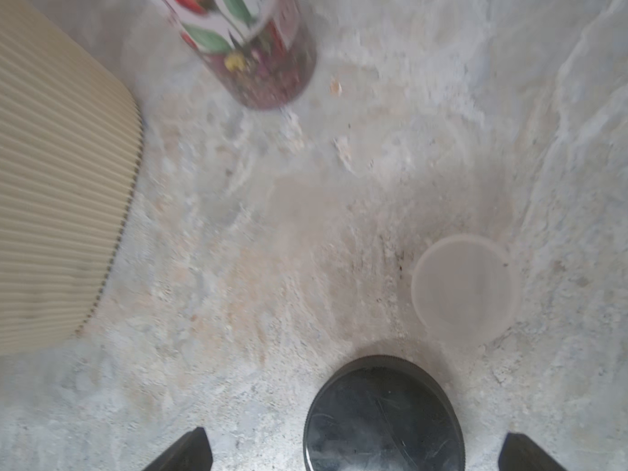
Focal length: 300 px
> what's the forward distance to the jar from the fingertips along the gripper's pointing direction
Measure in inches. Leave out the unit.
4.5
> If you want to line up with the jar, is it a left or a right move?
left
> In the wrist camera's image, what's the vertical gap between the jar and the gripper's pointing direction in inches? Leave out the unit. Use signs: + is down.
-4.8
